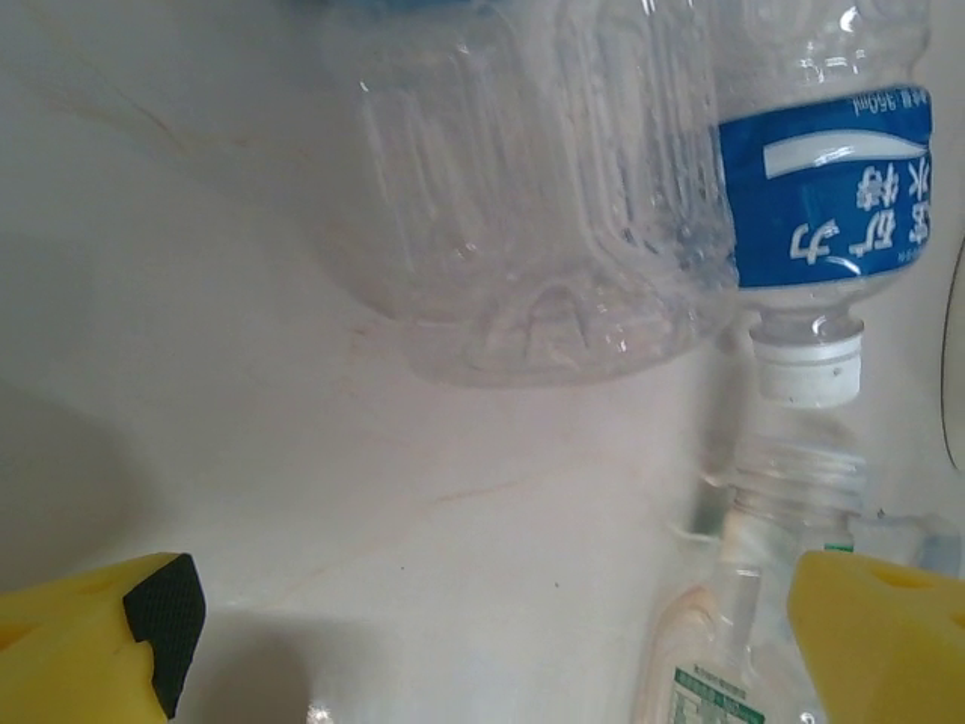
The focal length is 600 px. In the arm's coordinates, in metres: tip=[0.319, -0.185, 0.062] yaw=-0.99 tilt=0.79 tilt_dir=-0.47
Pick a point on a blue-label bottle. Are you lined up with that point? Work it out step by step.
Blue-label bottle: at (822, 187)
Where the gripper would land if it went straight down: (353, 510)
Offset right in the picture ≈ 0.105 m
Offset up in the picture ≈ 0.072 m
Picture right, in the arm's axes = (cos(yaw), sin(yaw)) = (cos(-0.99), sin(-0.99)) = (0.549, -0.836)
Picture up, in the arm's axes = (-sin(yaw), cos(yaw)) = (0.836, 0.549)
Move = offset right × picture right + offset up × picture up = 0.105 × (0.549, -0.836) + 0.072 × (0.836, 0.549) = (0.118, -0.048) m
Goal = tip + move = (0.319, -0.185) + (0.118, -0.048) = (0.437, -0.233) m
Length of the move = √(0.118² + (-0.048)²) = 0.127 m
Lined up (within 0.02 m)? 0.127 ≥ 0.02, so no
